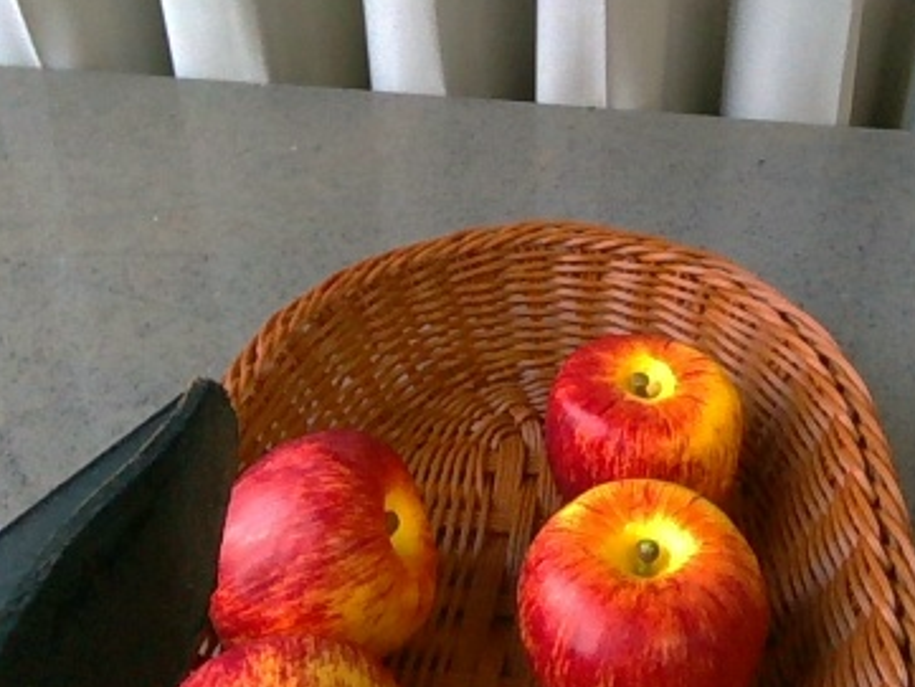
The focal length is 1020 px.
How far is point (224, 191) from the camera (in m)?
0.605
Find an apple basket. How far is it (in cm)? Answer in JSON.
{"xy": [429, 348], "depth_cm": 43.4}
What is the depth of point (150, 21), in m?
0.761
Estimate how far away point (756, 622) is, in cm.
27.4
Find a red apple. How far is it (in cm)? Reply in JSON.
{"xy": [642, 406], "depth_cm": 33.5}
